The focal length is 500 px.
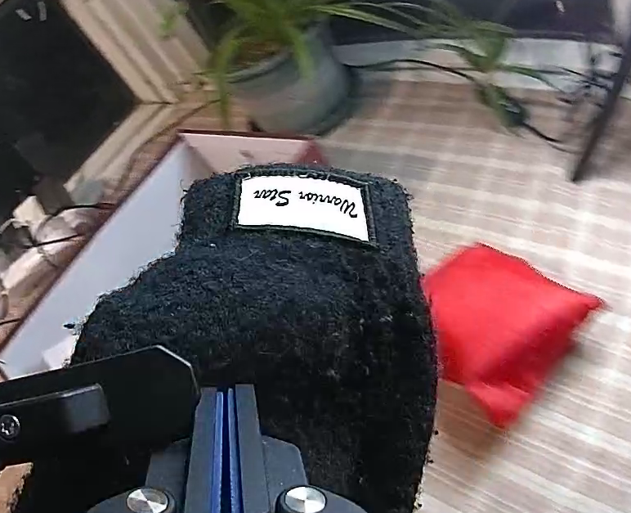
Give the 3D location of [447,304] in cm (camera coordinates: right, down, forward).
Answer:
(8.4, 3.0, 31.2)

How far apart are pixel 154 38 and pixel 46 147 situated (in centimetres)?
25.0

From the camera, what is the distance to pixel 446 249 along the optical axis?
1.293 feet

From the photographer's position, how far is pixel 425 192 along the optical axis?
0.44 meters

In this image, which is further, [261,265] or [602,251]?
[602,251]

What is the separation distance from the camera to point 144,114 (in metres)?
0.81

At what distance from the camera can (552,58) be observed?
460 millimetres

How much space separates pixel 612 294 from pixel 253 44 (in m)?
0.48

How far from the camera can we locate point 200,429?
3.70 inches

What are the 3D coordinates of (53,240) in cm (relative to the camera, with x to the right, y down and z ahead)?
(-34.6, -2.2, 60.8)

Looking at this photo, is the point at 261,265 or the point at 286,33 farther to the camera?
the point at 286,33

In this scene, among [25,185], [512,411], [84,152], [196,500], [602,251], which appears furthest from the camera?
[84,152]

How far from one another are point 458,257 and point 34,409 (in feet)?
0.99

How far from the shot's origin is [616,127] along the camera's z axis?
39.0 cm

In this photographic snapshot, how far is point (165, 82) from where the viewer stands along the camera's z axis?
2.593 ft

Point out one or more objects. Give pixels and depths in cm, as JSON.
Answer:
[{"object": "plaid worktop", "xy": [585, 438], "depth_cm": 25.8}]

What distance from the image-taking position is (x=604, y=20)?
1.343ft

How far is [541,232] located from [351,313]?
11.06 inches
